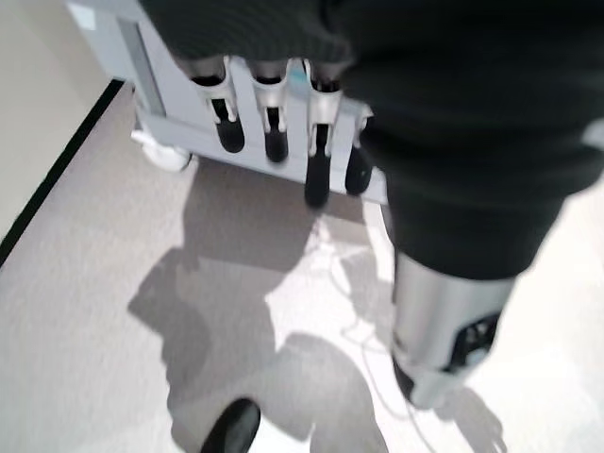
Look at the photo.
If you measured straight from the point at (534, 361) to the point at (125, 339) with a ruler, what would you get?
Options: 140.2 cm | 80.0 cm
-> 80.0 cm
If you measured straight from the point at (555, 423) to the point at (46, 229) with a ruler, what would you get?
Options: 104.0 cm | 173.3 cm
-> 104.0 cm
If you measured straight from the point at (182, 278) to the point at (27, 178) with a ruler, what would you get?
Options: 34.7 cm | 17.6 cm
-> 34.7 cm
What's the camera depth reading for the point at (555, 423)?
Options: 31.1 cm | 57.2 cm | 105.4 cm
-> 57.2 cm
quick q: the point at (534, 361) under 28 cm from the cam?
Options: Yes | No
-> No
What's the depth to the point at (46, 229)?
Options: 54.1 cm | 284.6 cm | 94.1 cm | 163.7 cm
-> 54.1 cm
